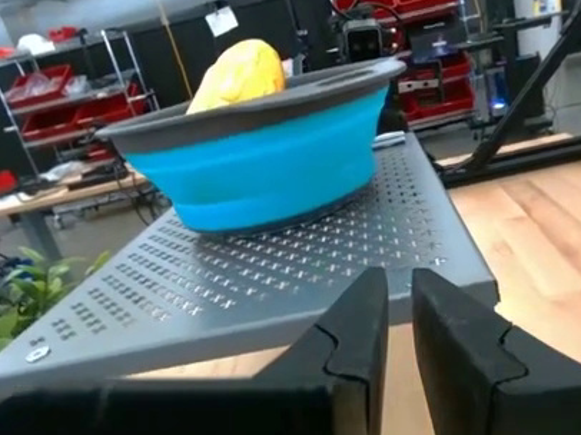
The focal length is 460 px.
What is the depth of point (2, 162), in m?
4.955
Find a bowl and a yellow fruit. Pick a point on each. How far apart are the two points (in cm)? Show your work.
Bowl: at (258, 163), depth ≈ 24.4 cm
Yellow fruit: at (245, 76), depth ≈ 28.1 cm
Difference in the image plane ≈ 5.9 cm
Depth difference = 28.1 − 24.4 = 3.7 cm
Straight-line distance = √(difference in the image plane² + depth difference²) = √(5.9² + 3.7²) = 7.0 cm
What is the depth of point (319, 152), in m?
0.254
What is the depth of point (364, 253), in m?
0.226
